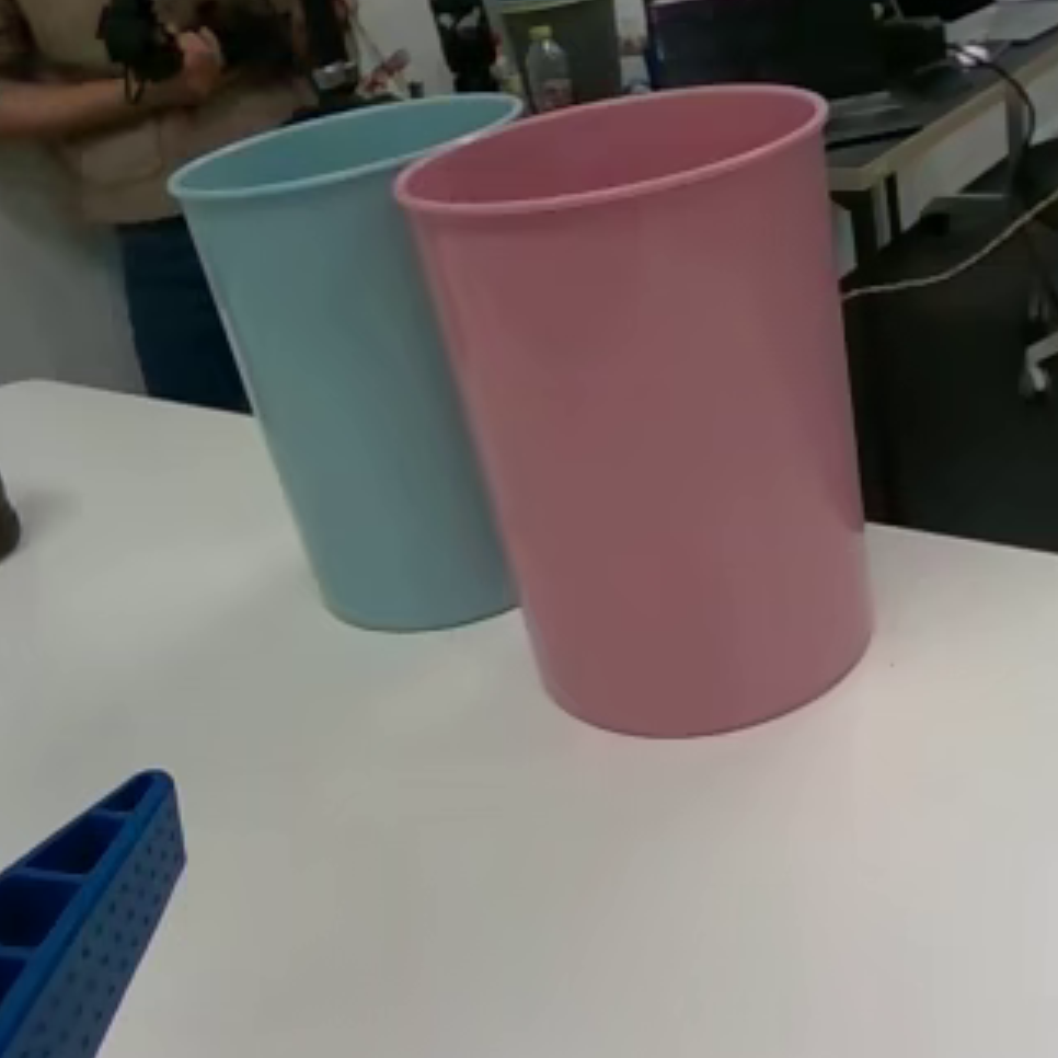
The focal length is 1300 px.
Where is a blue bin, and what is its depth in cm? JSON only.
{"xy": [330, 313], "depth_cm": 53.9}
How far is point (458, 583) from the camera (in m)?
0.596
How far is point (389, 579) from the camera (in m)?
0.594
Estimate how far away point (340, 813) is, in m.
0.490
